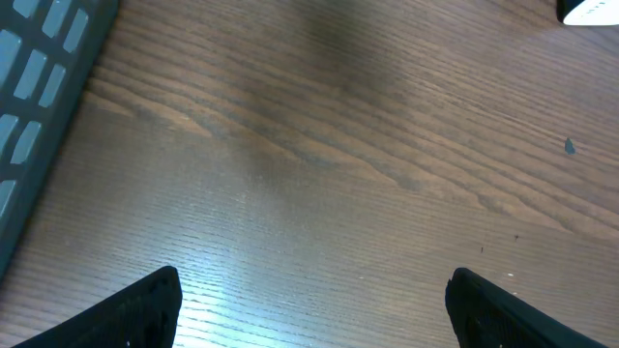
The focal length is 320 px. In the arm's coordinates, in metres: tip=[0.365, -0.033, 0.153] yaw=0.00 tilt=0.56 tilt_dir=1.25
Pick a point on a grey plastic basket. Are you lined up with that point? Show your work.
Grey plastic basket: at (52, 29)
Spot straight below the gripper: (272, 229)
Error right in the image ≈ -0.124 m
Error up in the image ≈ 0.114 m
Image right, in the arm's axes = (cos(yaw), sin(yaw)) = (cos(0.00), sin(0.00)) = (1.000, 0.000)
Image up, in the arm's axes = (-sin(yaw), cos(yaw)) = (0.000, 1.000)
Move = error right × image right + error up × image up = -0.124 × (1.000, 0.000) + 0.114 × (0.000, 1.000) = (-0.124, 0.114) m
Goal = tip + move = (0.365, -0.033) + (-0.124, 0.114) = (0.241, 0.081) m
Distance to move = √((-0.124)² + 0.114²) = 0.168 m
Lined up (within 0.02 m)? 0.168 ≥ 0.02, so no
